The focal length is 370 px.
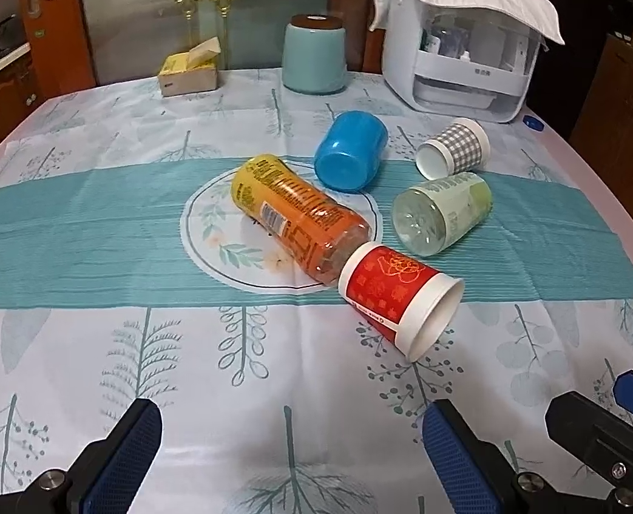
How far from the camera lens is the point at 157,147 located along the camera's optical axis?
1.526 feet

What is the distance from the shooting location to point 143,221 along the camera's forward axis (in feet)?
1.18

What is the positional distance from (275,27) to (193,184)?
50.5cm

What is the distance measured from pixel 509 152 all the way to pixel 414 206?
13.66 inches

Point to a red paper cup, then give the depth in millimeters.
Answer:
(397, 298), 249 millimeters

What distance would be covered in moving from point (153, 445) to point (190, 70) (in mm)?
639

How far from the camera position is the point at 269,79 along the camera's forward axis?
65.9cm

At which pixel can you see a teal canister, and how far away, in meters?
[314, 54], 0.561 meters

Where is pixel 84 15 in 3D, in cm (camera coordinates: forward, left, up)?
(56.1, 47.1, 54.2)

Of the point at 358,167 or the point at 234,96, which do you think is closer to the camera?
the point at 358,167

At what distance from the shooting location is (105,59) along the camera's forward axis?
65.1 centimetres

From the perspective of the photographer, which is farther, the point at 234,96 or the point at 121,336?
the point at 234,96

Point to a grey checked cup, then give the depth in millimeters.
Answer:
[455, 147], 419 millimeters

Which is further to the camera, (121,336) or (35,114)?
(35,114)

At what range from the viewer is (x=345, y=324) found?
0.29 meters

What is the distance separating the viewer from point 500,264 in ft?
1.19

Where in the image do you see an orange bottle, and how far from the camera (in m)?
[300, 215], 0.296 m

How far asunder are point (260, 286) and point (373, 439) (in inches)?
6.16

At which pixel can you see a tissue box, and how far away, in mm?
(191,73), 576 mm

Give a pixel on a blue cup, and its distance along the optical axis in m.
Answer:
(350,152), 0.382 m

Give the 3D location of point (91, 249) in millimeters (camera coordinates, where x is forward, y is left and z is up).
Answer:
(328, 225, 13)

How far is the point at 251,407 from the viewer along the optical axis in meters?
0.24

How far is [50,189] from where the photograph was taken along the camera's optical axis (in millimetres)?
398
